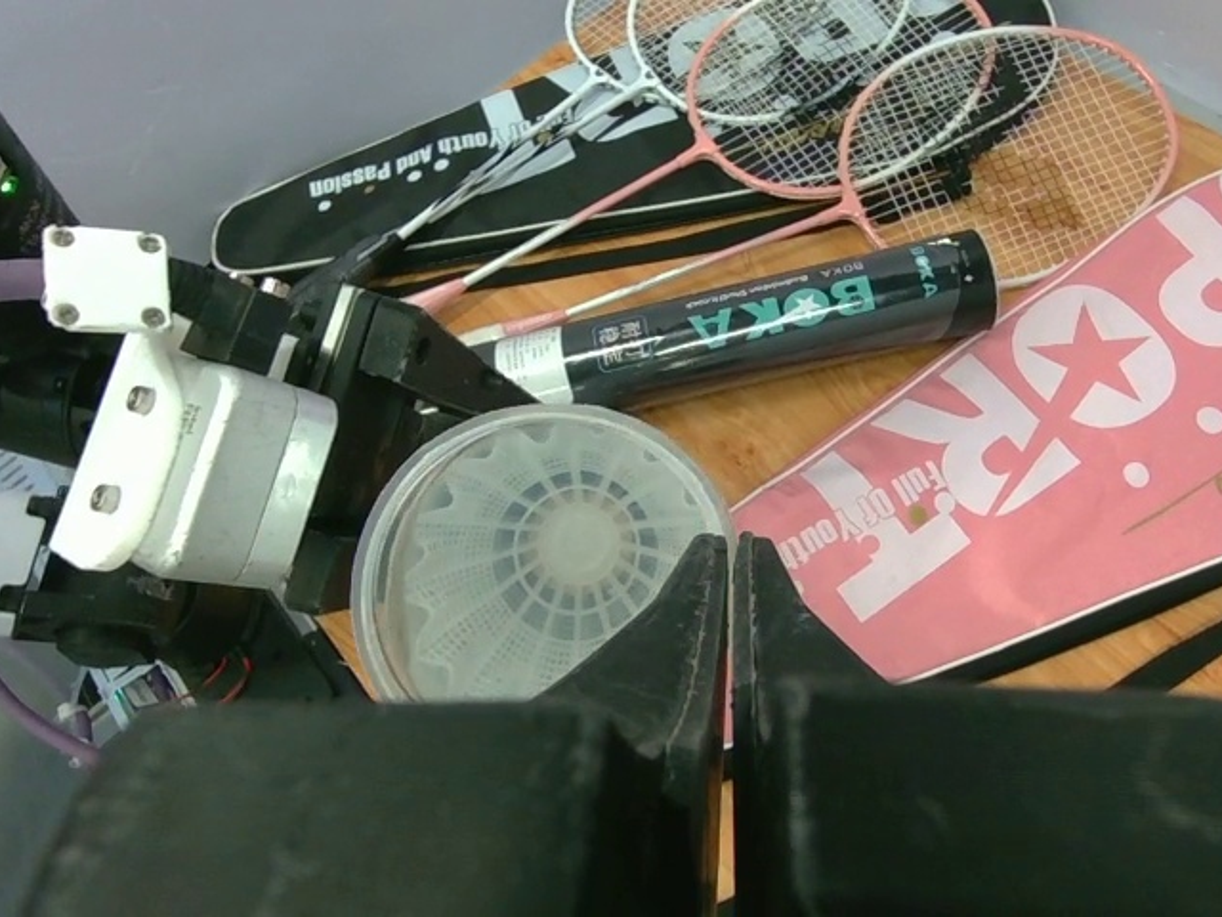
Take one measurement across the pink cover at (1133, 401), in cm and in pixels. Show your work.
Actual size ≈ 21.4 cm
Endpoints: (1073, 264), (1205, 565)
Size in the image = sqrt((1205 - 1073)^2 + (565 - 264)^2) = 329 px
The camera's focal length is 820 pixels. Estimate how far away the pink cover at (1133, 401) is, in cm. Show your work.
Distance = focal length * actual size / size in the image = 820 * 21.4 / 329 = 53.3 cm
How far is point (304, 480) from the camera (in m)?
0.171
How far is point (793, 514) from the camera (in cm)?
50.3
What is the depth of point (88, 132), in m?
0.571
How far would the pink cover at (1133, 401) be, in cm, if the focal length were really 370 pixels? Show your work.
Distance = focal length * actual size / size in the image = 370 * 21.4 / 329 = 24.1 cm
